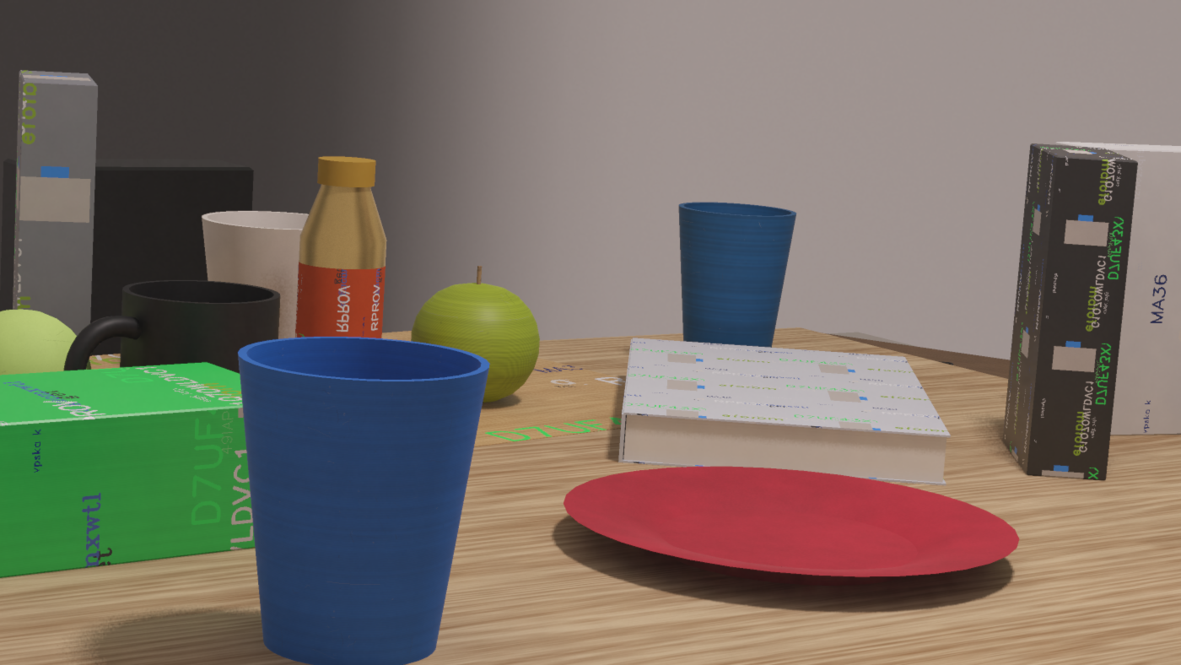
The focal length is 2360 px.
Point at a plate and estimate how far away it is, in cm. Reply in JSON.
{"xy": [790, 524], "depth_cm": 105.5}
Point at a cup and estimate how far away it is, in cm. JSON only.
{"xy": [357, 490], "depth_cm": 79.8}
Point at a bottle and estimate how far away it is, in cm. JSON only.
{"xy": [342, 255], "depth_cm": 122.0}
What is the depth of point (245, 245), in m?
1.287
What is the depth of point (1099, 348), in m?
1.203
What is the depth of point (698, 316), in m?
1.431
